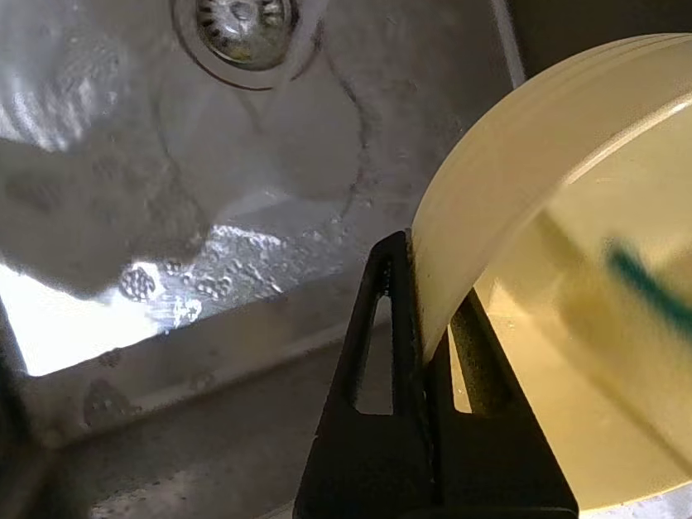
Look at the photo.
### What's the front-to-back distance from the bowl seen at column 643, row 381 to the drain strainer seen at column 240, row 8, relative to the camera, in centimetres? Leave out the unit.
28.2

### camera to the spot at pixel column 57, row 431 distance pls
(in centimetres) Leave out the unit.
38.3

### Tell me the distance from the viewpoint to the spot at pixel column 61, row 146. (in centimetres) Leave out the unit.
40.1

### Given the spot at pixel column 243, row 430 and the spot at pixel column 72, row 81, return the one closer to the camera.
spot at pixel column 243, row 430

